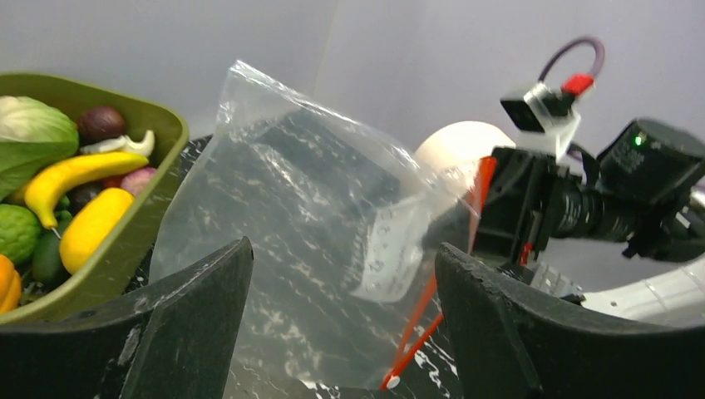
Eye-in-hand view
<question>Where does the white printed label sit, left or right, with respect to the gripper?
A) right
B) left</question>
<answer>A</answer>
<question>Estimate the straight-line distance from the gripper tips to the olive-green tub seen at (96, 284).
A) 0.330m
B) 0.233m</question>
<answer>A</answer>
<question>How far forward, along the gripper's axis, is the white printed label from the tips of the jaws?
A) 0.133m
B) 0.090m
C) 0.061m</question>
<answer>B</answer>
